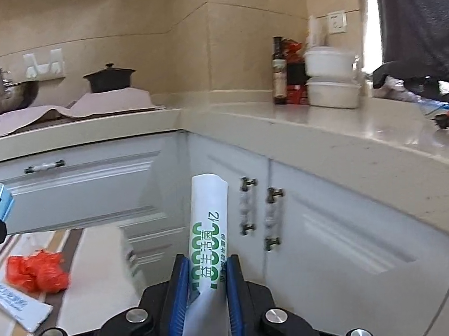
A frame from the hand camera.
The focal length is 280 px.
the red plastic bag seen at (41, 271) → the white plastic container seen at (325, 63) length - 33.8 inches
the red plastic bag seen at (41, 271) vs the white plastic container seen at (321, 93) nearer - the red plastic bag
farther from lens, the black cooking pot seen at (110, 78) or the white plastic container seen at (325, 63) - the black cooking pot
